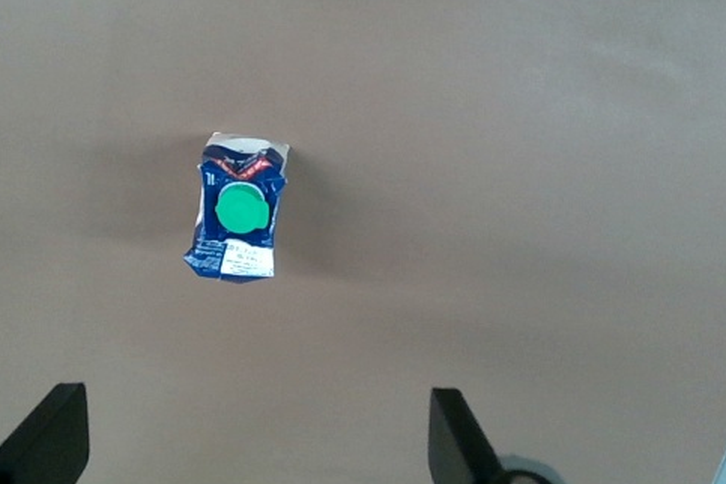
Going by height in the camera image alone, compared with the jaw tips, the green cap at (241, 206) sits higher.
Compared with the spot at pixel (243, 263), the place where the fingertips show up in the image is lower.
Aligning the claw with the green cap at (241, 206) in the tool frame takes 2.8cm left and 2.3cm up.
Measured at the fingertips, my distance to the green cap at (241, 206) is 22.8cm.
